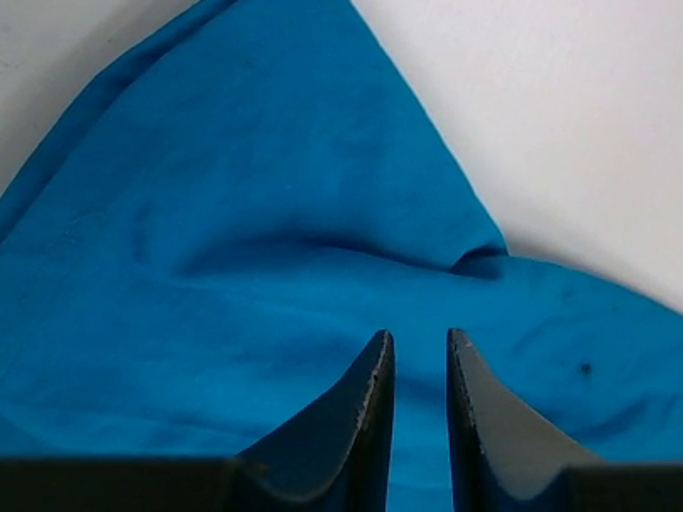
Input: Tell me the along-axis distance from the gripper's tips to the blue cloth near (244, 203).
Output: Roughly 7.1 cm.
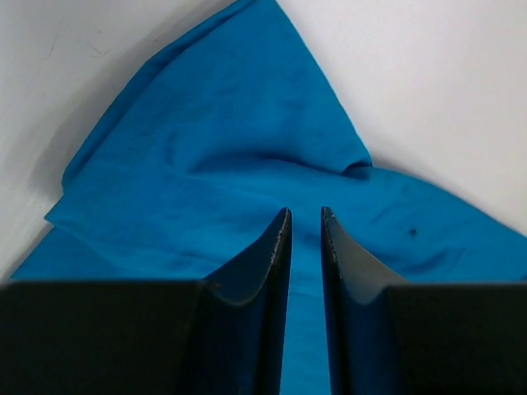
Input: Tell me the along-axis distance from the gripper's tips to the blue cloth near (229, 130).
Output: Roughly 7.5 cm.
